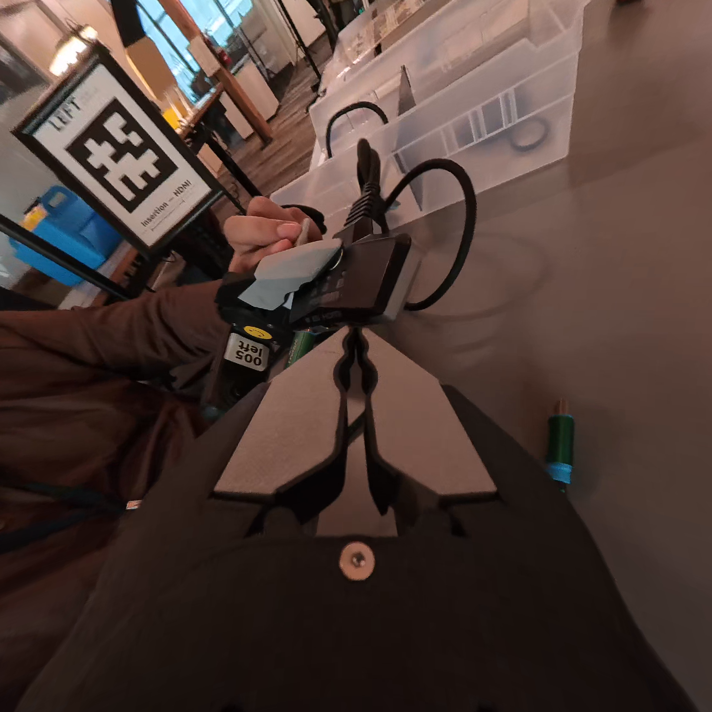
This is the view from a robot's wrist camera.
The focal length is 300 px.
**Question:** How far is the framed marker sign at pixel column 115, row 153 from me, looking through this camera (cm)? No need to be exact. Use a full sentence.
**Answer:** The camera is separated from the framed marker sign at pixel column 115, row 153 by 62 centimeters.

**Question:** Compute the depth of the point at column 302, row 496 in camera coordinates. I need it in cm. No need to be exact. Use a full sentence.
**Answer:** The distance from the camera to the point at column 302, row 496 is 7 centimeters.

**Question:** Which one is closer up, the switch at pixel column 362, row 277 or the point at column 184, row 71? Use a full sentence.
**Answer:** Checking the switch at pixel column 362, row 277 against the point at column 184, row 71, the one with less depth is the switch at pixel column 362, row 277.

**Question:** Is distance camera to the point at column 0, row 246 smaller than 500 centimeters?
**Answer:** yes

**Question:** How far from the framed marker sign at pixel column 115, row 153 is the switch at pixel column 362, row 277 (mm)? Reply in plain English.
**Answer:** Straight-line distance, the switch at pixel column 362, row 277 to the framed marker sign at pixel column 115, row 153: 795 millimeters.

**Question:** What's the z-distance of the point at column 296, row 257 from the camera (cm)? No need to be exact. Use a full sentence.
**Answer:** From where the picture was taken, the point at column 296, row 257 is about 17 centimeters away.

